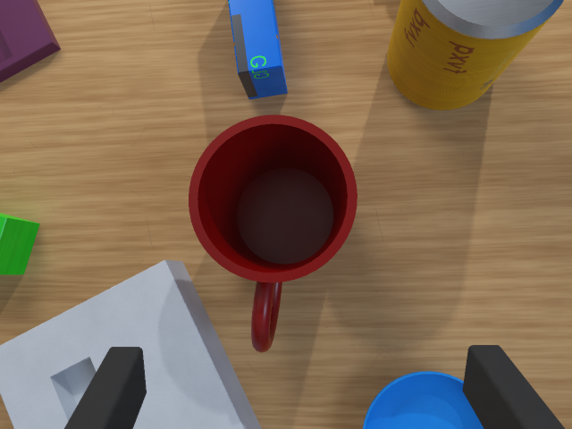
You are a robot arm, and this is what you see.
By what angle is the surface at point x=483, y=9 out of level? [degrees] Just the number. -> 0
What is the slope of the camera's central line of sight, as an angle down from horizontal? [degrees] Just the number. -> 82
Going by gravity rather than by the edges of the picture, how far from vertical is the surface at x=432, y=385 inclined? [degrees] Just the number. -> 60
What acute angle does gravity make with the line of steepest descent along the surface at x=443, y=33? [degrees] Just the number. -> 0
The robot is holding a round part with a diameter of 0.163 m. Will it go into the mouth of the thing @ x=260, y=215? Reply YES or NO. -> NO.
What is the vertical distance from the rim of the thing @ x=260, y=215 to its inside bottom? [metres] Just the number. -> 0.080
